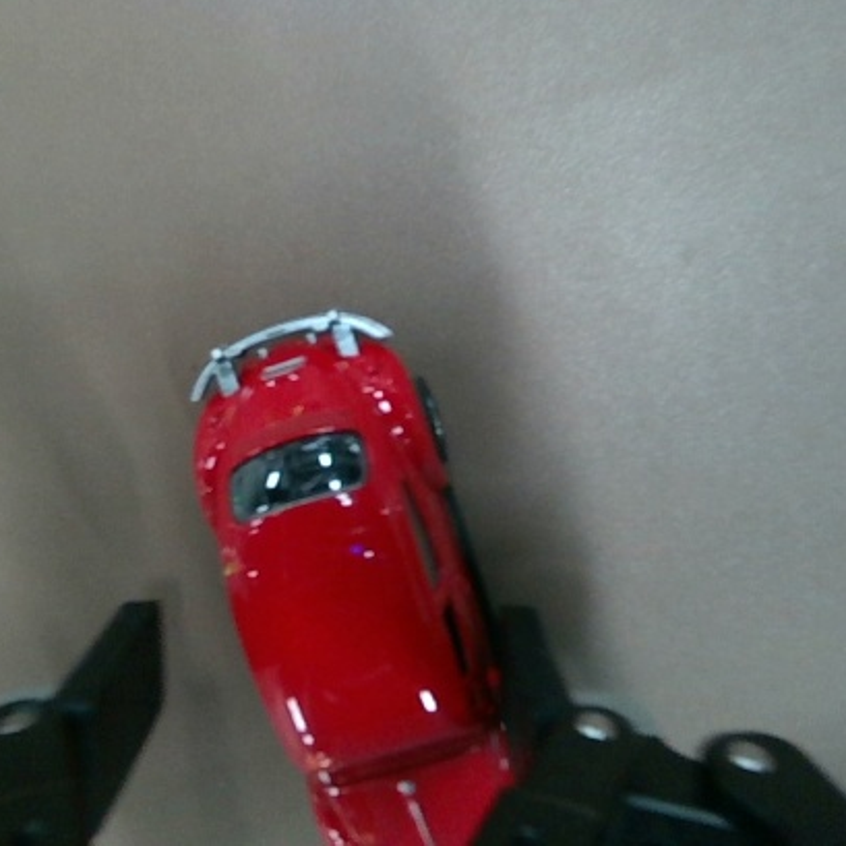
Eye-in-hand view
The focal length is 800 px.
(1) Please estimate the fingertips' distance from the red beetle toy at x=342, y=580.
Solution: 42 mm
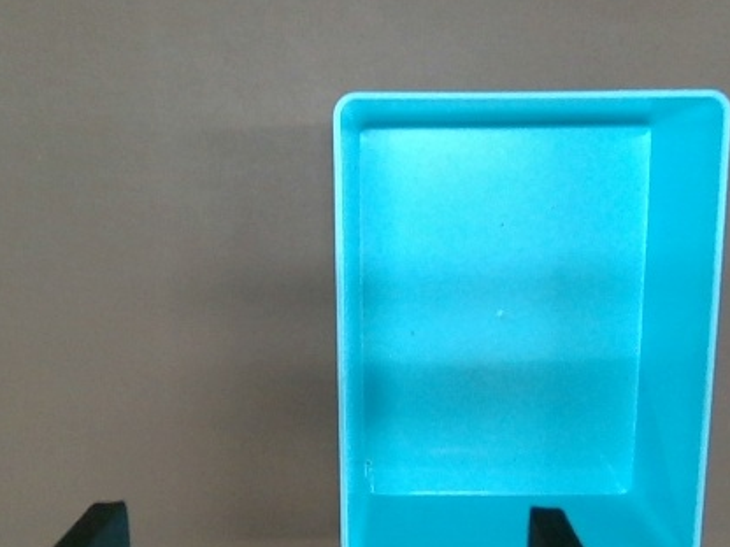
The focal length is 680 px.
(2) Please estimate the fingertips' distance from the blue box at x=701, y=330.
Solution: 351 mm
